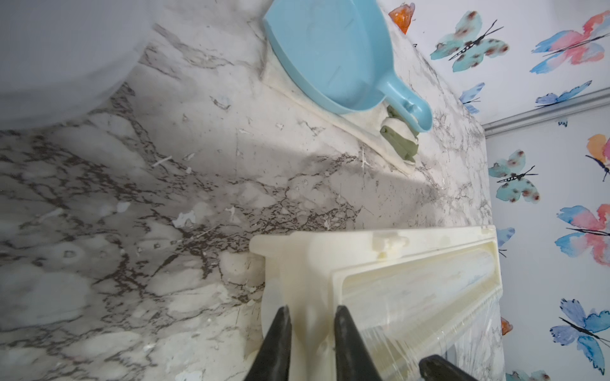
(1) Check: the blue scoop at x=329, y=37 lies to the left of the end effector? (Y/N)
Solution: N
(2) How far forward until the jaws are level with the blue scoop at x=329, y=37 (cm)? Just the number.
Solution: 18.5
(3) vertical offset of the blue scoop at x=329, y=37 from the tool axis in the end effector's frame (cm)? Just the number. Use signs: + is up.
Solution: 12.1
